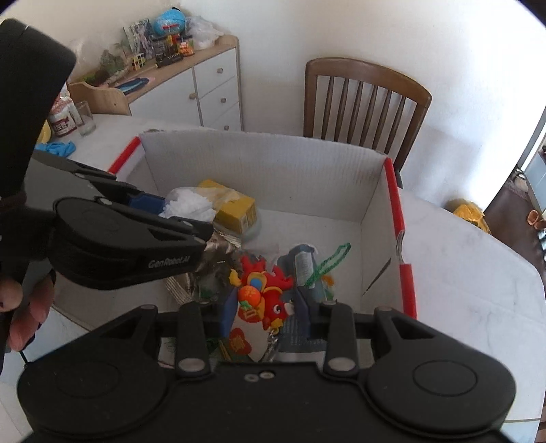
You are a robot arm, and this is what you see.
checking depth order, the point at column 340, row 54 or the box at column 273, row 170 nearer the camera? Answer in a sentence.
The box at column 273, row 170 sits closer.

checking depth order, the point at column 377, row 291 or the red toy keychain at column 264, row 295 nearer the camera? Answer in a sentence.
The red toy keychain at column 264, row 295 sits closer.

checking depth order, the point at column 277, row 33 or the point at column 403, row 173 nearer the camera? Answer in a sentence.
The point at column 277, row 33 sits closer.

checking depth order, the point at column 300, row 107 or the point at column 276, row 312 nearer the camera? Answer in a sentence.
The point at column 276, row 312 sits closer.

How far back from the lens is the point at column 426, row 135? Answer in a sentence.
The camera is 82.6 centimeters from the point at column 426, row 135.

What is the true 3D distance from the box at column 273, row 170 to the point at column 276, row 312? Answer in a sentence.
The distance is about 17.2 centimeters.

